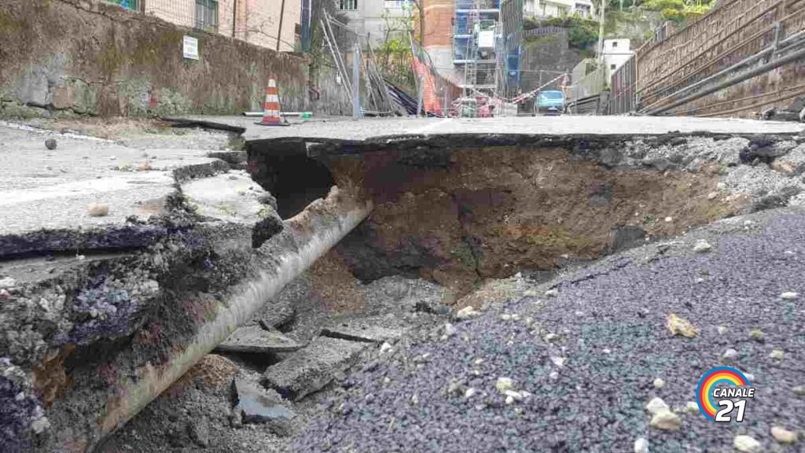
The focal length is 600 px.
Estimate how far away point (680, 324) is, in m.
1.907
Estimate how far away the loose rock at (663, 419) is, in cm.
141.0
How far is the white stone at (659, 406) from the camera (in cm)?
147.9
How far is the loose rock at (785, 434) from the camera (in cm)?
131.2
